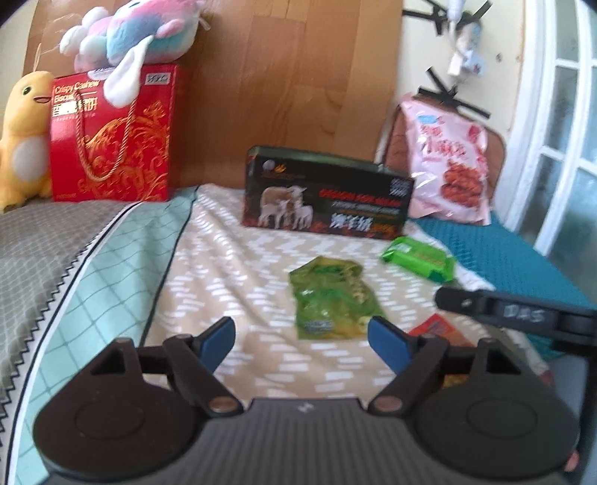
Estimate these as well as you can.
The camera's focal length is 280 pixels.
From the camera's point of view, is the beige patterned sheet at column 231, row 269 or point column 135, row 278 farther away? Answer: The beige patterned sheet at column 231, row 269
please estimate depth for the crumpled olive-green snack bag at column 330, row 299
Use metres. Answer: 0.21 metres
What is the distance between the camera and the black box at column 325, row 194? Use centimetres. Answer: 31 centimetres
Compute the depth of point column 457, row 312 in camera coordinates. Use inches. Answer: 7 inches
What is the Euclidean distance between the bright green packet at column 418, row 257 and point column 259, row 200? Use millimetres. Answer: 183 millimetres
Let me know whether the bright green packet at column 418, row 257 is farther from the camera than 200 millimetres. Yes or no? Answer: Yes
